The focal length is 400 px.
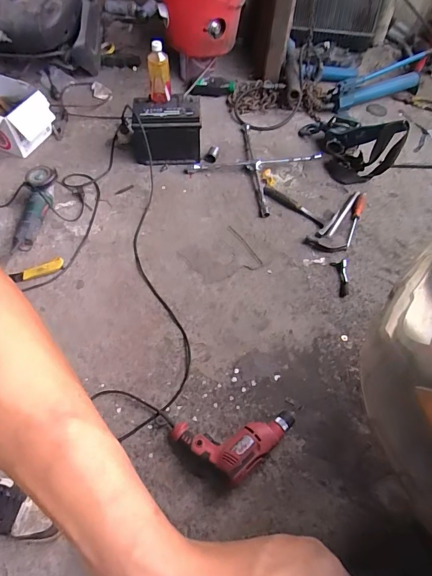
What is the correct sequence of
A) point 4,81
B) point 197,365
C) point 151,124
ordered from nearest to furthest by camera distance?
point 197,365 → point 151,124 → point 4,81

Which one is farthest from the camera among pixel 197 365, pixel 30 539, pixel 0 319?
pixel 197 365

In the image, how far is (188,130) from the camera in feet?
4.598

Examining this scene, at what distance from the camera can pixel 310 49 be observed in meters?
1.755

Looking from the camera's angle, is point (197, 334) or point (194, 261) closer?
point (197, 334)

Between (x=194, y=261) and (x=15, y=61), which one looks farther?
(x=15, y=61)

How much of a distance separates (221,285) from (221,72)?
1272mm

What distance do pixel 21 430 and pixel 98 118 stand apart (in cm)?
176.9

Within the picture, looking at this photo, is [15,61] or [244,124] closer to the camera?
[244,124]

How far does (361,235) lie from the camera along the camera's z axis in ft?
4.364

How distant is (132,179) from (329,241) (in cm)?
75.6

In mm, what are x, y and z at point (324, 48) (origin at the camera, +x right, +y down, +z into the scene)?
(488, -1072, 1772)

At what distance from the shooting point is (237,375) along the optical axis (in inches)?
41.28

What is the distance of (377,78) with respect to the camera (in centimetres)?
170.0

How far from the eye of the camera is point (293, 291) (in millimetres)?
1206

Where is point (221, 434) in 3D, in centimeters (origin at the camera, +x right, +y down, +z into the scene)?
(1.3, 36.1, 97.2)

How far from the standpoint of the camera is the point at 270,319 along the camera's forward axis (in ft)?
3.778

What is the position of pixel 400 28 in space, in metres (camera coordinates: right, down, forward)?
(0.887, -1.249, 1.906)

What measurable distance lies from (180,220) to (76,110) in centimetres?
81.9

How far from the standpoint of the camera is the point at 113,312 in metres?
1.126

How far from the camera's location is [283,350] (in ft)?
3.583

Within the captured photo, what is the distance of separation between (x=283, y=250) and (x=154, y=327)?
0.490 metres

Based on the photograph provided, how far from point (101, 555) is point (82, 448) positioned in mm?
46
